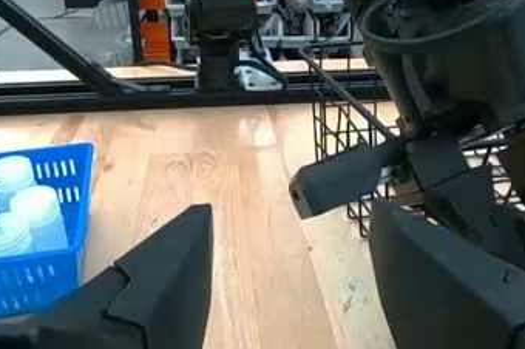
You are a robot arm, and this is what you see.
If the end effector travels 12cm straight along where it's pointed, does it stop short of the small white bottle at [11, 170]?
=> Yes.
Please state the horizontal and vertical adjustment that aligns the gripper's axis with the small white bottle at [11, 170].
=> Left by 191mm and down by 106mm.
